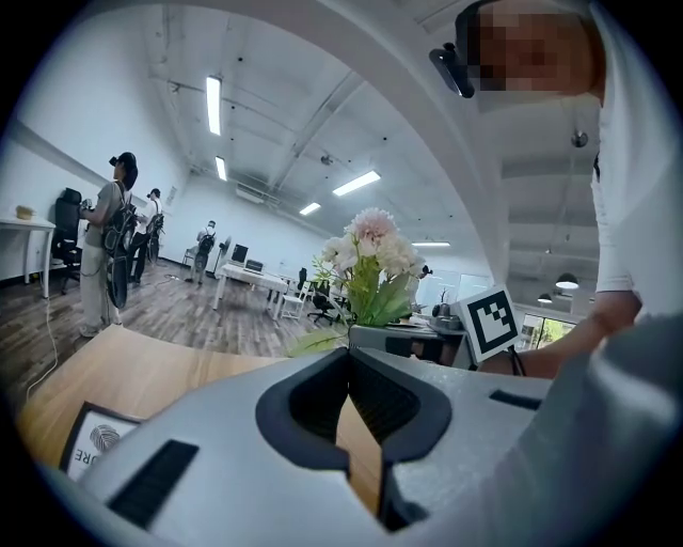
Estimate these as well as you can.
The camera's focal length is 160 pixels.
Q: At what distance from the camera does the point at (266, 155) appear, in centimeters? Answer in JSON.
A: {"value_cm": 311.6}
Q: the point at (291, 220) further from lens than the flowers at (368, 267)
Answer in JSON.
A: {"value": true}
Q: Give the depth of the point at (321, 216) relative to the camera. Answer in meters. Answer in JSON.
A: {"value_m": 5.527}
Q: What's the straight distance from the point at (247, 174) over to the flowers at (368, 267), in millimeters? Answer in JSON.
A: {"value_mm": 5668}
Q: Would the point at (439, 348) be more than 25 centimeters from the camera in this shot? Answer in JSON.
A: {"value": false}
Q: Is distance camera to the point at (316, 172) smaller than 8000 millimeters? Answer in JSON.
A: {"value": true}
